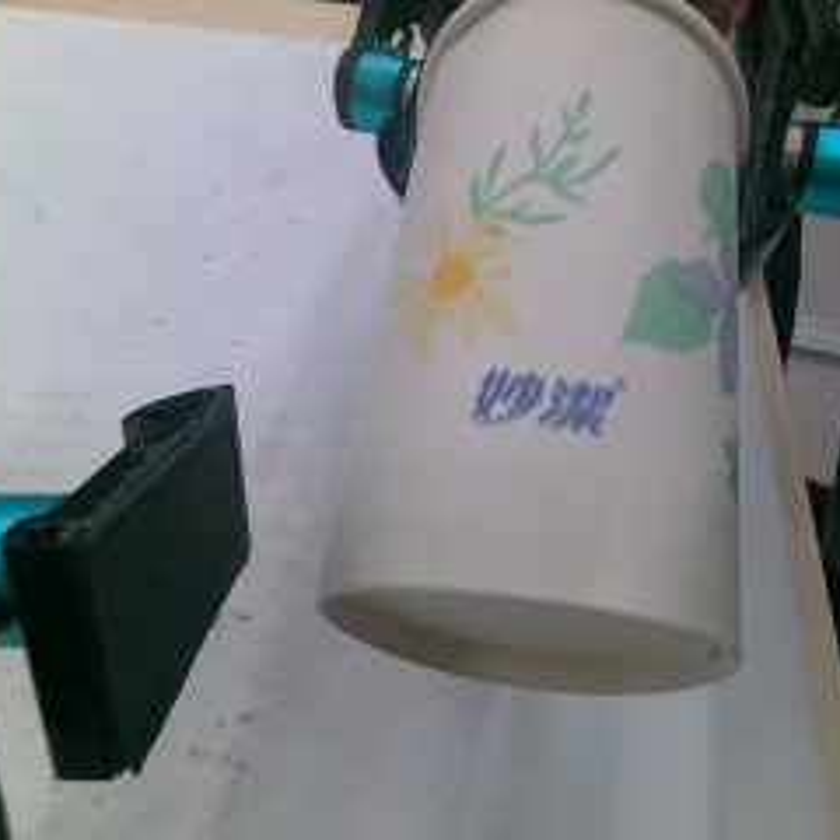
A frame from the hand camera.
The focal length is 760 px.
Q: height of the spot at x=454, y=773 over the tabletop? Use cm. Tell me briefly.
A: Its height is 0.0 cm.
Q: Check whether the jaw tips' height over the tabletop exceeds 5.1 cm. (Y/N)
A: Y
